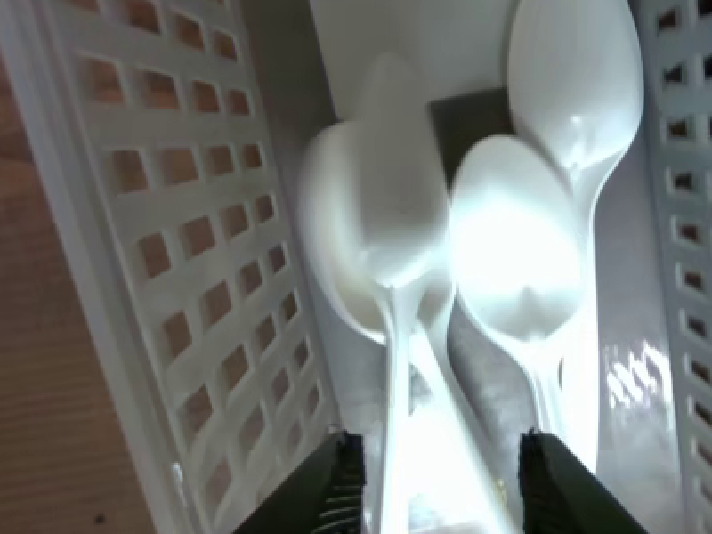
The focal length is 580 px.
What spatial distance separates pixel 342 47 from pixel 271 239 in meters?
0.06

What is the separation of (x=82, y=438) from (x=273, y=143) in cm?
11.0

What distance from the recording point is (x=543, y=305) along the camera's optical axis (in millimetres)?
153

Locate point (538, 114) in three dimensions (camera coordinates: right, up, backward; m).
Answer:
(0.049, 0.041, -0.148)

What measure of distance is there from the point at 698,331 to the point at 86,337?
0.583ft

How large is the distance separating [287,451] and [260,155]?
0.07 m

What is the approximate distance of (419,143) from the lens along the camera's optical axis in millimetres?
155

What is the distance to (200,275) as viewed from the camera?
0.362 feet

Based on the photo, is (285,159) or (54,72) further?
(285,159)

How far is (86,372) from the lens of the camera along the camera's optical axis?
18.7 cm

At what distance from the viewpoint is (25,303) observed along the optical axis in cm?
18.3

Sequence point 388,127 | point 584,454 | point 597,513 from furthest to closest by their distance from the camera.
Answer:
point 584,454
point 388,127
point 597,513

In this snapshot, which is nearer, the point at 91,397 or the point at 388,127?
the point at 388,127

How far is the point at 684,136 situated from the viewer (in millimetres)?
137

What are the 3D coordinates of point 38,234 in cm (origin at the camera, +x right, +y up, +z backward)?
(-9.0, 1.0, -17.8)

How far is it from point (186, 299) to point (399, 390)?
82mm

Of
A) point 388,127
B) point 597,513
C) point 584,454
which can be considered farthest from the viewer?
point 584,454

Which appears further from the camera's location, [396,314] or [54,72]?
[396,314]

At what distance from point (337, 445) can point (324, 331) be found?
0.09 m

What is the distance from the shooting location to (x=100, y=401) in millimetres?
188

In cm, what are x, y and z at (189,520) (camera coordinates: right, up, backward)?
(-2.5, -3.9, -9.4)

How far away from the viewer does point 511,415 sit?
17.6 cm

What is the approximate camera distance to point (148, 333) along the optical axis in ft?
0.30
